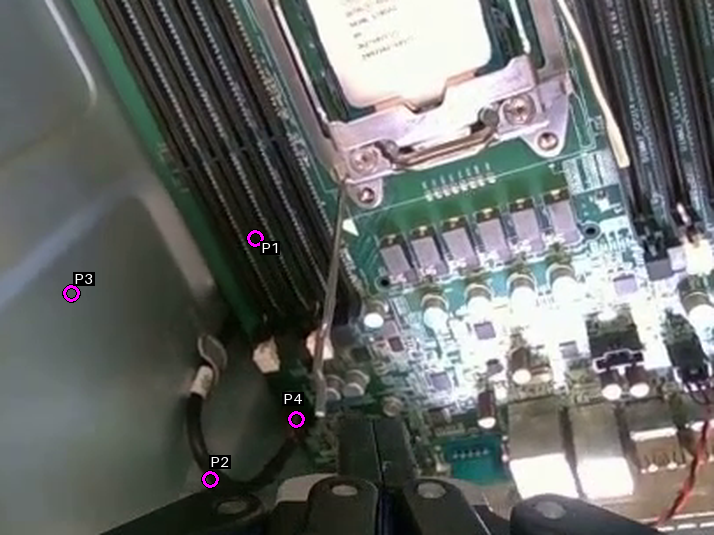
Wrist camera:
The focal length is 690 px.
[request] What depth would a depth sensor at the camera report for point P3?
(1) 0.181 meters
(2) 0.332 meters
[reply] 1
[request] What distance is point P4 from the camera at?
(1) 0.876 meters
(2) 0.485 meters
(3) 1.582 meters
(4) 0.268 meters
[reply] 4
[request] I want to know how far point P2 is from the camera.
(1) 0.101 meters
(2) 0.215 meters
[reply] 2
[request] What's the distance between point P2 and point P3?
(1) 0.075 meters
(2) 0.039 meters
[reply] 1
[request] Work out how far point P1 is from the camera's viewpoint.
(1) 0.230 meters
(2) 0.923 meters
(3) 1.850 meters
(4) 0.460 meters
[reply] 1
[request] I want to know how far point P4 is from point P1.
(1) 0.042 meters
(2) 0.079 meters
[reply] 2
